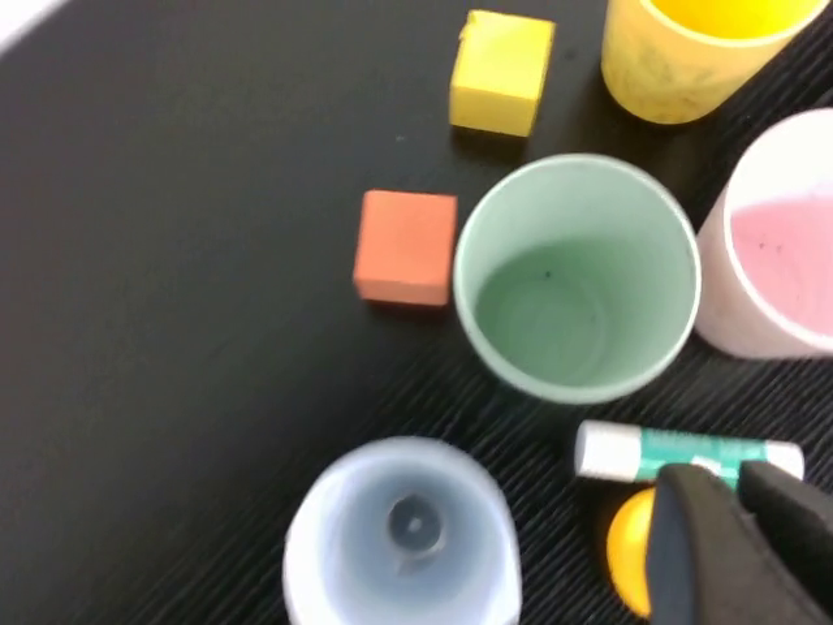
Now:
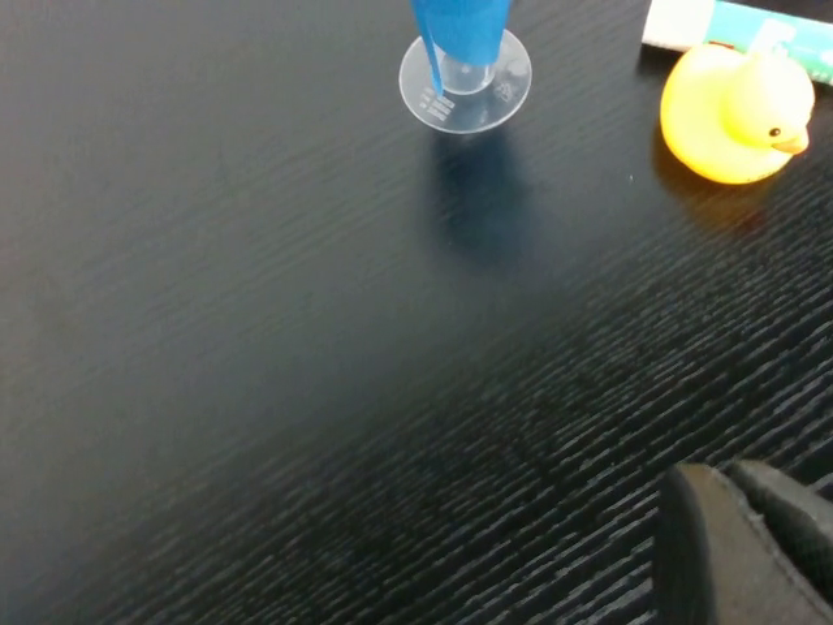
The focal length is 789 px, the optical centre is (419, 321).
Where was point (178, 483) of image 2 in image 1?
out of view
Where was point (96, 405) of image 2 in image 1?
out of view
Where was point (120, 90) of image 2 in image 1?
[56, 582]
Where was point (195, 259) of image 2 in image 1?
out of view
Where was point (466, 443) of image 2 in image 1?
out of view
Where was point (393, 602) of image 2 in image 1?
out of view
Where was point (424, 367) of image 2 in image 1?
out of view
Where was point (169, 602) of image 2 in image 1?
out of view
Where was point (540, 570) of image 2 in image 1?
out of view
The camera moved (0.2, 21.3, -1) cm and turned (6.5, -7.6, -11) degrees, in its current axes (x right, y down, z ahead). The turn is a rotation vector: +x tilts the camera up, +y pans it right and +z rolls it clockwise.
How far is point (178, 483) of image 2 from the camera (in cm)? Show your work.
Match in image 1: out of view, so can't triangulate
Depth: about 26.7 cm
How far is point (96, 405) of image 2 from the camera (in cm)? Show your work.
Match in image 1: out of view, so can't triangulate
Depth: about 28.1 cm
